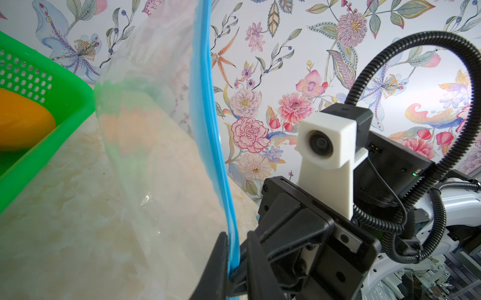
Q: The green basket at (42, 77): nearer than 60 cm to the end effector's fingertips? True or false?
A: true
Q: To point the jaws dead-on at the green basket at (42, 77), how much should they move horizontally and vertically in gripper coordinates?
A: left 30.3 cm, then up 6.0 cm
